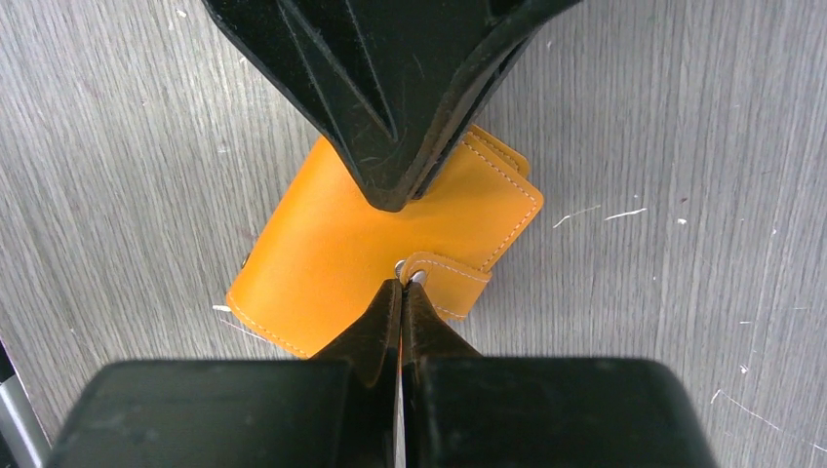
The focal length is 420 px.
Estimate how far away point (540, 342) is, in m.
0.19
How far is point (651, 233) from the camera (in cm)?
17.5
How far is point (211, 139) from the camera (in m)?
0.15
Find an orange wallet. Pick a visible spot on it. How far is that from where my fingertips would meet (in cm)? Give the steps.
Where the fingertips would meet: pixel (399, 290), depth ≈ 14.9 cm
Orange wallet: pixel (332, 246), depth ≈ 14.8 cm
Forward = object depth − fingertip depth = 14.8 − 14.9 = -0.1 cm
Right of the fingertips ≈ -2.4 cm
Down from the fingertips ≈ -1.6 cm
Straight-line distance = √(forward² + right² + down²) = √((-0.1)² + (-2.4)² + (-1.6)²) = 2.9 cm
